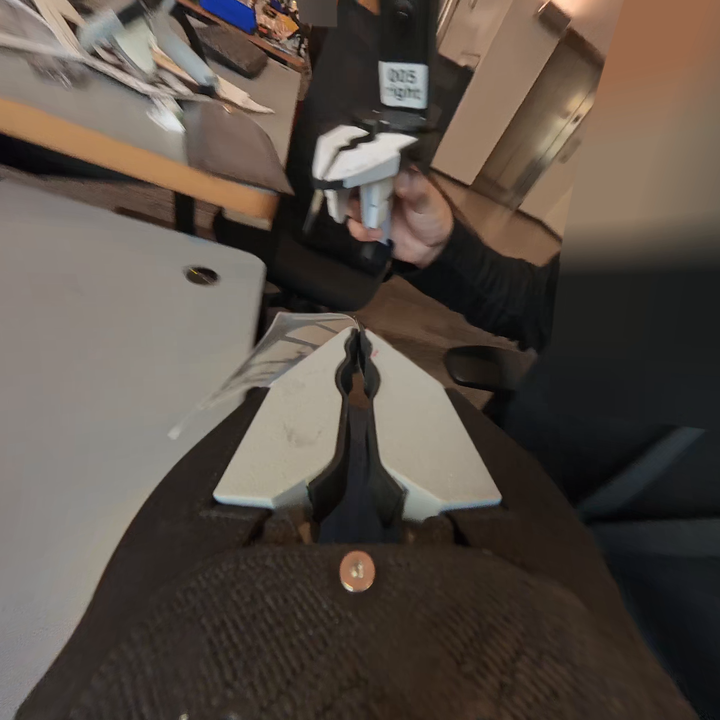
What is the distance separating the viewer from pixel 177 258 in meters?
0.34

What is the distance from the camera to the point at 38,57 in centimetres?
33.5

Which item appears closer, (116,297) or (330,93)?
(116,297)

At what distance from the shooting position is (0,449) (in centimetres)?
17.7

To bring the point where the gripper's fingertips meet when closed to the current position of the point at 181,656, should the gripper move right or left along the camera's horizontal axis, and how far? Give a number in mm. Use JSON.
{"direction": "left", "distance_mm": 24}

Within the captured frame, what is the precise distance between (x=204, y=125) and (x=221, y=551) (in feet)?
1.65

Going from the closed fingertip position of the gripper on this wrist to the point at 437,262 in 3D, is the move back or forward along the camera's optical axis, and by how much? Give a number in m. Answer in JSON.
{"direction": "forward", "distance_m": 0.197}

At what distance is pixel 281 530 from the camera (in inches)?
2.30

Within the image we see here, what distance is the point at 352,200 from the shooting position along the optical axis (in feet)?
0.89

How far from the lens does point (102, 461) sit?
0.19m

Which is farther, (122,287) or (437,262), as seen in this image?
(437,262)

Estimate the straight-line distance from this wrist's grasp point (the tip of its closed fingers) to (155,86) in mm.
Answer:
527

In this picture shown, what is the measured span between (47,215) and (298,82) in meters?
1.02

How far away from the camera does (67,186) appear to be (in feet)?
1.70

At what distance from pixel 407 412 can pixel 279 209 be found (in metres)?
1.06

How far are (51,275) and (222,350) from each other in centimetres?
15.8

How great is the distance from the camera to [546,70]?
15.006 feet

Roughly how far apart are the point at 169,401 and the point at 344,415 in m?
0.21

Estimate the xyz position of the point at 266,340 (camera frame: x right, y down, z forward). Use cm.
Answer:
(-9.6, -2.0, 31.1)

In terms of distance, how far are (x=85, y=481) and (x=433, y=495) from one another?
220 mm

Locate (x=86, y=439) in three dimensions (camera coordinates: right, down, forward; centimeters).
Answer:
(-17.8, 5.2, 19.6)

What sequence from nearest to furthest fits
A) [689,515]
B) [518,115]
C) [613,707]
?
[613,707], [689,515], [518,115]

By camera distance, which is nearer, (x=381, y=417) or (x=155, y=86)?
(x=381, y=417)

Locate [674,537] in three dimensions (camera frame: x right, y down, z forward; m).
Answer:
(0.177, 0.100, 0.170)

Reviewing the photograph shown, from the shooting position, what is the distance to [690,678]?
149mm

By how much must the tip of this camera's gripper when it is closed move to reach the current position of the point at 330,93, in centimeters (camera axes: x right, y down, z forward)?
(-8.8, -79.2, 76.1)

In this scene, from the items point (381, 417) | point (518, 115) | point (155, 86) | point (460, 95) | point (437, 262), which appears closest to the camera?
point (381, 417)
